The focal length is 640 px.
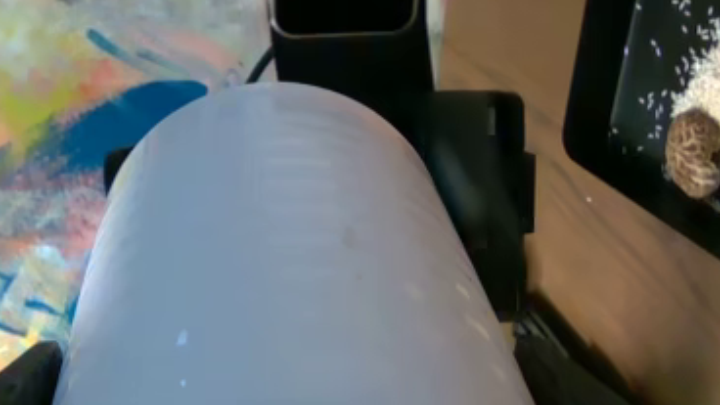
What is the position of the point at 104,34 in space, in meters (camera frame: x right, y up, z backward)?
(-0.360, 0.237, -0.850)

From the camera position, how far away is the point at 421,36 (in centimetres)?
18.8

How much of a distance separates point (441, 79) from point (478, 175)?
840 millimetres

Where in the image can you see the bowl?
(300, 261)

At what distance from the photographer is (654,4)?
53.0cm

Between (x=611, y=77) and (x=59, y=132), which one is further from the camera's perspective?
(x=59, y=132)

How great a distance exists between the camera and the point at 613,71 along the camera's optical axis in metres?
0.58

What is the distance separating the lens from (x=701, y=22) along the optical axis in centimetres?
48.8

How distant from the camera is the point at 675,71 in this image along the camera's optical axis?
1.691ft

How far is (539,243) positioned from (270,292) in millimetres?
699

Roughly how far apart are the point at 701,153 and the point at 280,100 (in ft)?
1.46

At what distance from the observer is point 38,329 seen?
1.06 meters

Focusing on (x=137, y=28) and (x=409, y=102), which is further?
(x=137, y=28)

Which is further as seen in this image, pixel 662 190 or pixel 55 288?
pixel 55 288

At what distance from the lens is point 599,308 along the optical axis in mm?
646

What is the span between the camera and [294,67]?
0.19 m

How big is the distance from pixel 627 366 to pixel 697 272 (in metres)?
0.14

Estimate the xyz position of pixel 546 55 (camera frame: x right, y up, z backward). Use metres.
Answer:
(0.198, 0.158, -0.692)
